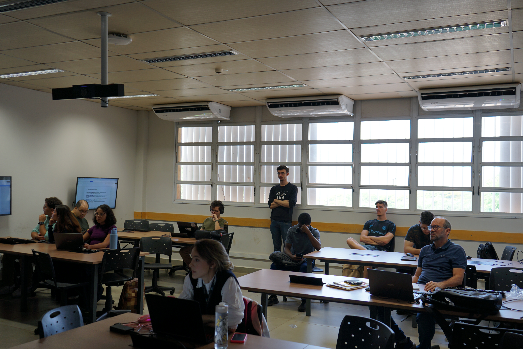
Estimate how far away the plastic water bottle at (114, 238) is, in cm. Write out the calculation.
Opposite edges: (113, 228), (114, 249)
True size ~ 26.9 cm
Apparent size = sqrt((114 - 113)**2 + (249 - 228)**2) = 21 px
Focal length ~ 490 px
Depth = focal length * true size / apparent size = 490 * 26.9 / 21 = 627.7 cm
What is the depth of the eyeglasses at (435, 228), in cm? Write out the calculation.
Opposite edges: (427, 227), (442, 227)
True size ~ 13.7 cm
Apparent size = 442 - 427 = 15 px
Depth = focal length * true size / apparent size = 490 * 13.7 / 15 = 447.5 cm
